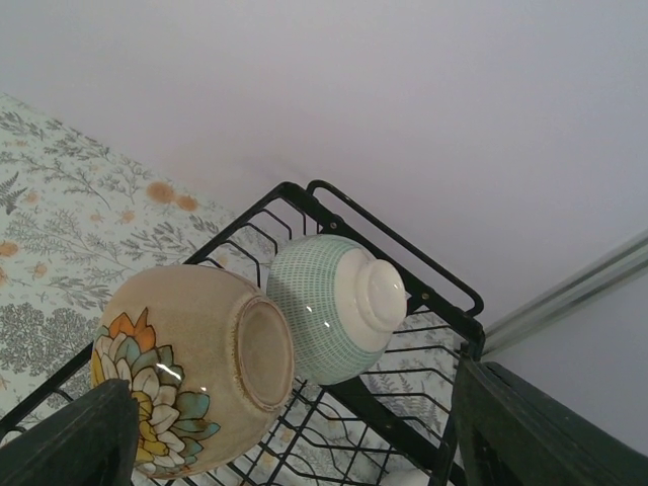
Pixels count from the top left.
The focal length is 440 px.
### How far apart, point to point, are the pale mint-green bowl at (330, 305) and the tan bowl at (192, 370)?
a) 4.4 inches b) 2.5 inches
a

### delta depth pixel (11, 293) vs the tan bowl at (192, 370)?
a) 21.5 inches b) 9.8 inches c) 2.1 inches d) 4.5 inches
b

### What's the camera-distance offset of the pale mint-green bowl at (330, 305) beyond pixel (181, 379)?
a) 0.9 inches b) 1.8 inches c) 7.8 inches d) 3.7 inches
d

